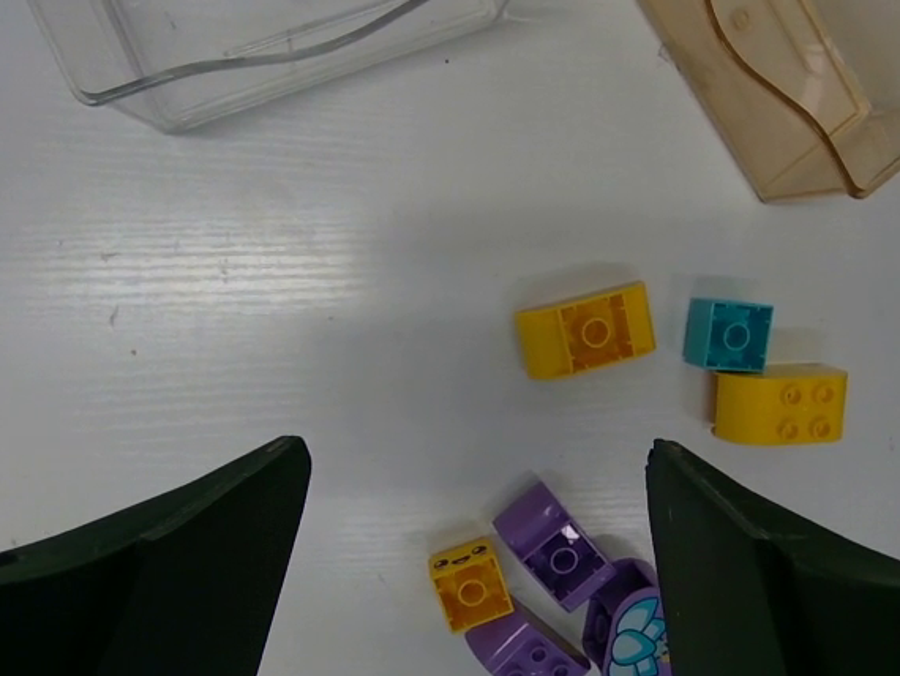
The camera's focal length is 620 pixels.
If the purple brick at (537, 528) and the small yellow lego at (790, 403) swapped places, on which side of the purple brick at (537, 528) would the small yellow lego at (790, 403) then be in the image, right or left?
left

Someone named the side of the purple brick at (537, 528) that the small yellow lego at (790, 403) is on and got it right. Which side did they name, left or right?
right

